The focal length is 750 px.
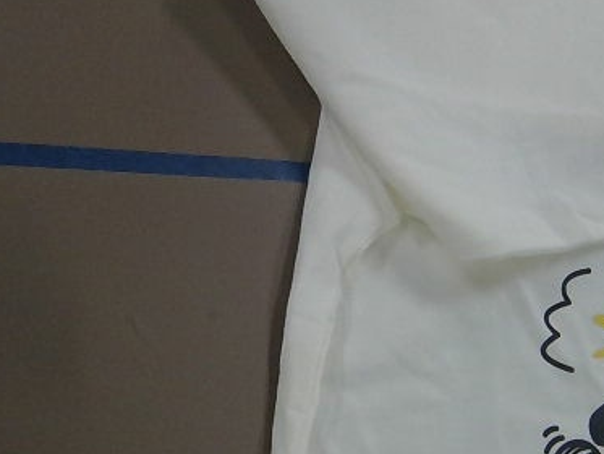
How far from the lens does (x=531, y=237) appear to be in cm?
36.3

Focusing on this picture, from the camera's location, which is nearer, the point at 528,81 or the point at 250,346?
the point at 250,346

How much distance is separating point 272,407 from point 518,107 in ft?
0.639

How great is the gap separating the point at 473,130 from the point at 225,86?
122 mm

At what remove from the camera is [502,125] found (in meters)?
0.379

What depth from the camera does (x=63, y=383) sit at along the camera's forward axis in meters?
0.298

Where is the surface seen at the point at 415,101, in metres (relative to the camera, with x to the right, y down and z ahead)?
(0.055, -0.061, 0.369)

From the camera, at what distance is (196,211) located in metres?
0.331

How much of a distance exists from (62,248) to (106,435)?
78 mm

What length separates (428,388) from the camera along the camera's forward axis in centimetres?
33.4

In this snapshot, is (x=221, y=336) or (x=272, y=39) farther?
(x=272, y=39)

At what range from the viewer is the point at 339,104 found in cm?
35.5

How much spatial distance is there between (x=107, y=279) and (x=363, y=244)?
0.372 feet

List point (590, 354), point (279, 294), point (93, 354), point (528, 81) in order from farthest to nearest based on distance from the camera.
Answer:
point (528, 81)
point (590, 354)
point (279, 294)
point (93, 354)

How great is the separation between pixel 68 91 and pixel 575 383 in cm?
26.7

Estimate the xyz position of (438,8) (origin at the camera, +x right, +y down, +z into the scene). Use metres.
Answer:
(0.069, -0.111, 0.391)

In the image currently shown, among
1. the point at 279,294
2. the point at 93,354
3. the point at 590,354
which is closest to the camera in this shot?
the point at 93,354

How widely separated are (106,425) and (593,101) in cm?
29.1

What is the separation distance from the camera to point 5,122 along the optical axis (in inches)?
12.54

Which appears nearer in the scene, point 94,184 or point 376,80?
point 94,184

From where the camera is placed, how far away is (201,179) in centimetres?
33.5

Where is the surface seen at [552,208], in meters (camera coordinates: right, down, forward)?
(0.123, -0.009, 0.372)

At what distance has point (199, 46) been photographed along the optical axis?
1.156ft
